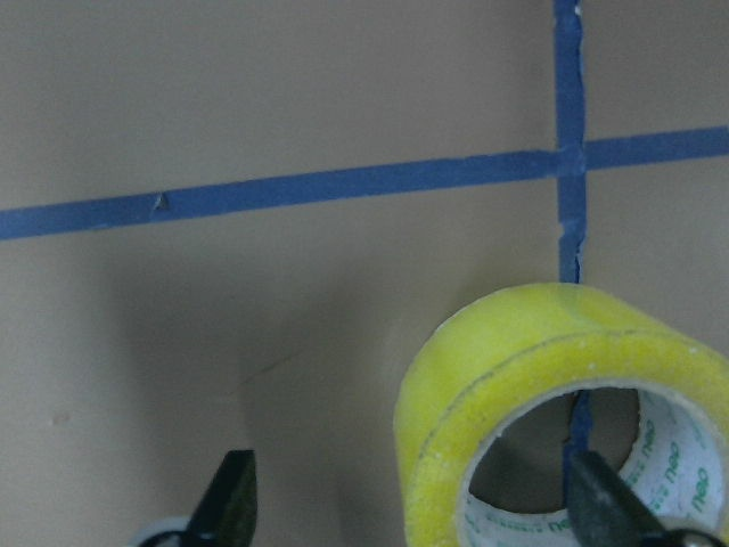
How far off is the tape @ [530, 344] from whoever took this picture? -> 147 millimetres.
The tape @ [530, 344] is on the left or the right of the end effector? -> Right.
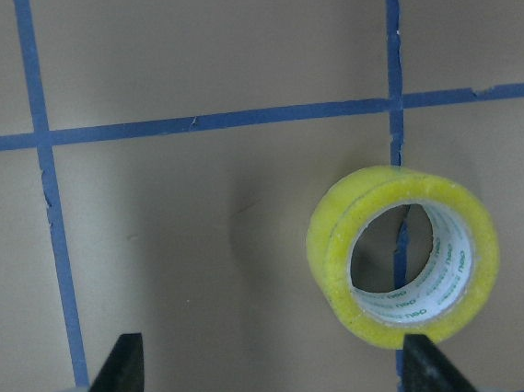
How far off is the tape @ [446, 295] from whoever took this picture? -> 281 millimetres.
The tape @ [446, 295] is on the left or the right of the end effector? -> Right.
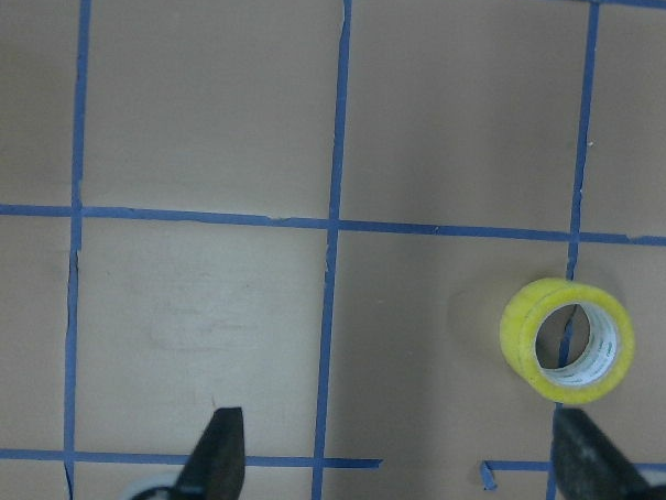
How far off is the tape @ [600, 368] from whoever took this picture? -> 481 millimetres.
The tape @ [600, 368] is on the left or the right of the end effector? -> Right.
